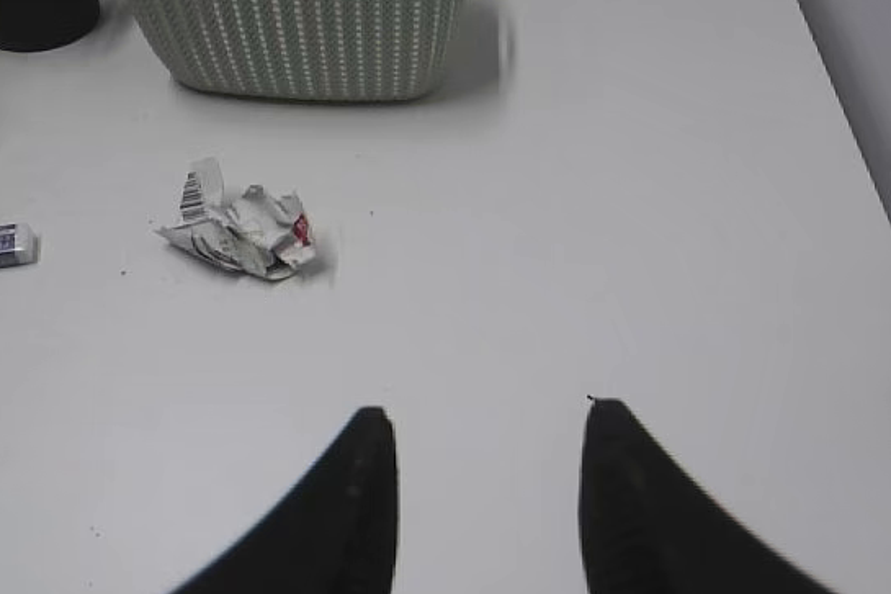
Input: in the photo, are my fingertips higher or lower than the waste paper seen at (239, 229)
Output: lower
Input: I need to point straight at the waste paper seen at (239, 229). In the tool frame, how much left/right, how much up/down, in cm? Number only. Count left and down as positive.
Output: (12.4, 6.4)
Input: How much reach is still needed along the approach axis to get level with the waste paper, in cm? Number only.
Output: 29.0
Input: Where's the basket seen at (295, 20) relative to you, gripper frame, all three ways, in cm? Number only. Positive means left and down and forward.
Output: (10.4, -2.8, 37.5)
